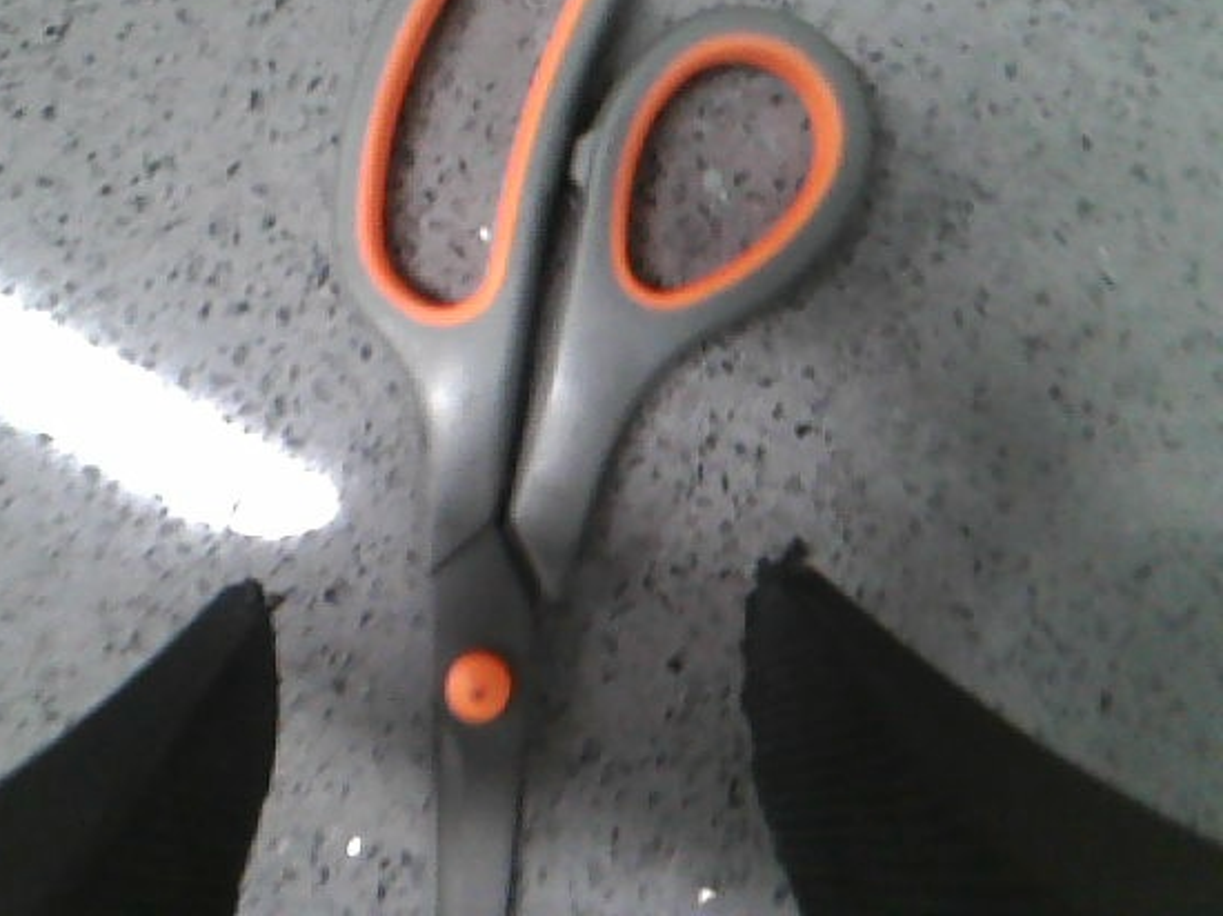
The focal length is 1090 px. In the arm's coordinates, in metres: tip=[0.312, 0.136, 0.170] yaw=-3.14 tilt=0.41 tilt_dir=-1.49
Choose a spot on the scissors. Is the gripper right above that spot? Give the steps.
Scissors: pixel (523, 432)
Where the gripper would land: (534, 584)
Offset right in the picture ≈ -0.001 m
Offset up in the picture ≈ 0.023 m
Picture right, in the arm's axes = (cos(yaw), sin(yaw)) = (cos(-3.14), sin(-3.14)) = (-1.000, -0.002)
Picture up, in the arm's axes = (-sin(yaw), cos(yaw)) = (0.002, -1.000)
Move = offset right · picture right + offset up · picture up = -0.001 · (-1.000, -0.002) + 0.023 · (0.002, -1.000) = (0.001, -0.023) m
New position = tip + move = (0.312, 0.136) + (0.001, -0.023) = (0.313, 0.113) m
Distance to move = √(0.001² + (-0.023)²) = 0.023 m
Lined up (within 0.02 m)? 0.023 ≥ 0.02, so no
